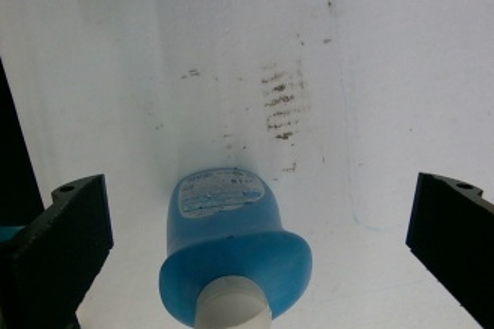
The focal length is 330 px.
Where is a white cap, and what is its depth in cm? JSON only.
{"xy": [233, 317], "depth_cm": 14.1}
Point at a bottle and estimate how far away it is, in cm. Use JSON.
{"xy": [236, 271], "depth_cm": 16.0}
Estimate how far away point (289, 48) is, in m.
0.297
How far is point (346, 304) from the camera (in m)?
0.362
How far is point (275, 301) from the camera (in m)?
0.165
